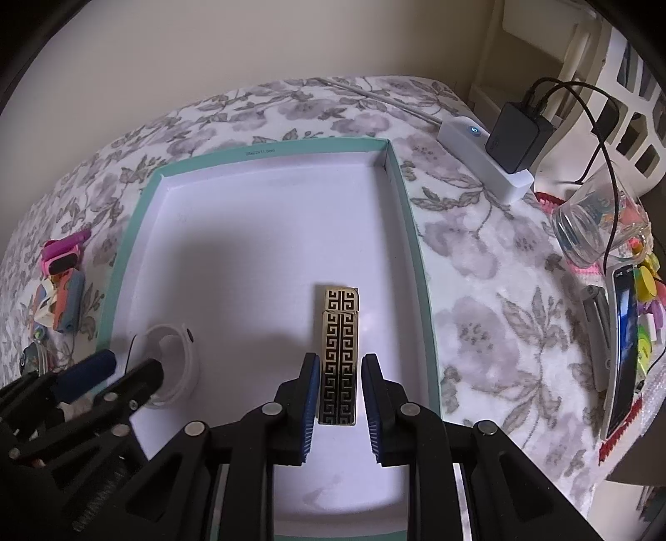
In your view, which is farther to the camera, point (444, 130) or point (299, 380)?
point (444, 130)

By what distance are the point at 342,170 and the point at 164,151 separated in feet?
0.818

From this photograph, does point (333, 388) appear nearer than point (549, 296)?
Yes

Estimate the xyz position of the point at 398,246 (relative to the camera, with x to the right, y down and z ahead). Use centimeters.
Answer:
(4.5, -3.4, 18.2)

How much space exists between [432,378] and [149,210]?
0.268 meters

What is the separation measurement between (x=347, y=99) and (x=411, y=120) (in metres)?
0.092

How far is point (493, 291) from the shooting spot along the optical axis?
17.1 centimetres

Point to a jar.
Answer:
(590,224)

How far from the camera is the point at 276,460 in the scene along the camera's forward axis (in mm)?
65

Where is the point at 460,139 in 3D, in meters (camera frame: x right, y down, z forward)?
(0.129, -0.162, 0.211)

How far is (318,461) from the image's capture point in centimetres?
12.9

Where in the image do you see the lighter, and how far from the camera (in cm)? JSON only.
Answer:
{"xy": [339, 353], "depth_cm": 13.8}

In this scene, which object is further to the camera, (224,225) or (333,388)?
(224,225)

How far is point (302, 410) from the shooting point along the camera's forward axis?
8.0cm

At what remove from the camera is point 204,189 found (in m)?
0.207

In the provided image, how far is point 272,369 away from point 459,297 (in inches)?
5.37

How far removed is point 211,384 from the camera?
0.145 metres

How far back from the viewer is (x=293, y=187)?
0.671 ft

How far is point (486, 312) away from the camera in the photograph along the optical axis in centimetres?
16.5
